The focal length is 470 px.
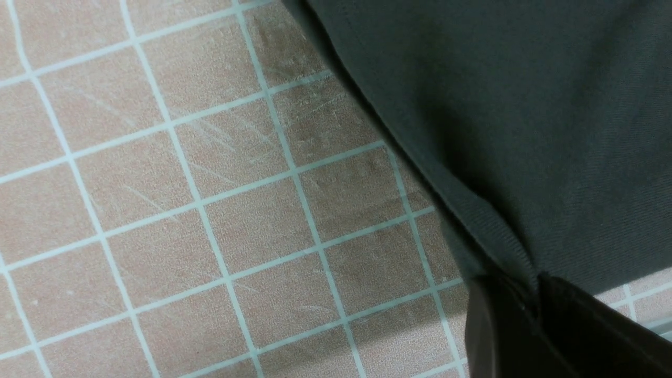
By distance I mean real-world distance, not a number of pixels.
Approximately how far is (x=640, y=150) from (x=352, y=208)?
0.148 metres

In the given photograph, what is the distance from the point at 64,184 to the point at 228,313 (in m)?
0.099

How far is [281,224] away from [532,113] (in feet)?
0.447

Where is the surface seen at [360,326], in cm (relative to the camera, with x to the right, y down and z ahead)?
(1.2, 6.7, 24.3)

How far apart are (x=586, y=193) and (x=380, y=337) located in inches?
4.94

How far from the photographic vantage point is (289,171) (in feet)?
0.763

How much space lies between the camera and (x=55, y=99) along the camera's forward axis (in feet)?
0.721

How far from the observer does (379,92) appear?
0.232 m

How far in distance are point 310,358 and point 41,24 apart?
203mm

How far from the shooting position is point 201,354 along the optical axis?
238mm

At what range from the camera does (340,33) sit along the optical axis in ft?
0.747

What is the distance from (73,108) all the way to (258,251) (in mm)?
109

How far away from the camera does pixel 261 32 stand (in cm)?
22.4

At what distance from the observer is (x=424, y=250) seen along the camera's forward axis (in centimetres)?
24.2

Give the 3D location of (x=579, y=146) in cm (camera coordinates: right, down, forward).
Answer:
(12.0, -2.4, 23.7)

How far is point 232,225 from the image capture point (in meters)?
0.233

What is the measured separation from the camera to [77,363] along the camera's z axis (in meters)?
0.233

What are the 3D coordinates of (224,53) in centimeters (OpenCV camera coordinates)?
(-5.3, -6.7, 22.4)
